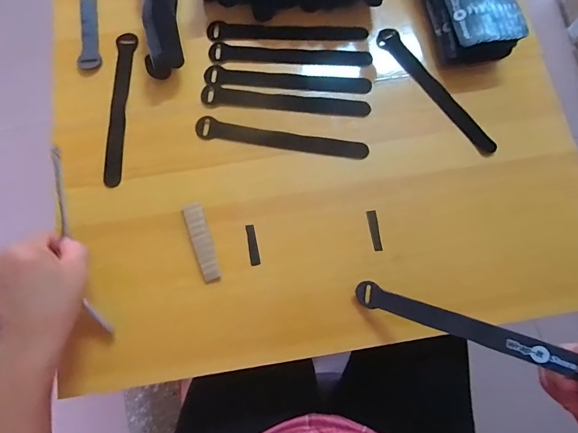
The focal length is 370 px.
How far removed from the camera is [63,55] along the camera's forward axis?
0.438m

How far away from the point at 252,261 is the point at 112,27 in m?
0.339

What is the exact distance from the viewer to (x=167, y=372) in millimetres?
368

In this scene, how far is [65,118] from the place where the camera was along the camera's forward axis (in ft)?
1.356

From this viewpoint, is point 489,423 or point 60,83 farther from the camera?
point 489,423

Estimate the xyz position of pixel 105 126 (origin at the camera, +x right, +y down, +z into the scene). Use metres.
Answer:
(-0.211, -0.104, 0.421)

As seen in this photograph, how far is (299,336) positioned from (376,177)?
19.4 cm

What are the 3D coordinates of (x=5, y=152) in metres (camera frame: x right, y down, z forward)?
(-0.923, -0.207, 1.181)

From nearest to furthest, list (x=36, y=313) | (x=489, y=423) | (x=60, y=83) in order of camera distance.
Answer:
1. (x=36, y=313)
2. (x=60, y=83)
3. (x=489, y=423)

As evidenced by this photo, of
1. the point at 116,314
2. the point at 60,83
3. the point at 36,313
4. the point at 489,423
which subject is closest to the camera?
the point at 36,313

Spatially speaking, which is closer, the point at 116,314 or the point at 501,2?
the point at 116,314

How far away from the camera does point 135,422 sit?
0.782 meters

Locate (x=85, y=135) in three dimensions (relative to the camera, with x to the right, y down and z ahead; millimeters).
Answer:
(-230, -92, 413)

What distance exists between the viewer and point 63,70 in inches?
17.04

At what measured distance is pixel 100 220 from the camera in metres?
0.403

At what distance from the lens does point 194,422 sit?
489 mm

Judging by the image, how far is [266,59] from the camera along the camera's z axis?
0.461 meters

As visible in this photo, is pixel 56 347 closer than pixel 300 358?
Yes

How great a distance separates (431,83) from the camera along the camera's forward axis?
45.0 cm

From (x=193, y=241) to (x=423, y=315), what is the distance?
0.238 m

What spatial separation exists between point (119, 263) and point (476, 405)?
62.3 cm

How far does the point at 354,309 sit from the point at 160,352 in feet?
0.664

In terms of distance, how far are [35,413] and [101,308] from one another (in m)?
0.113
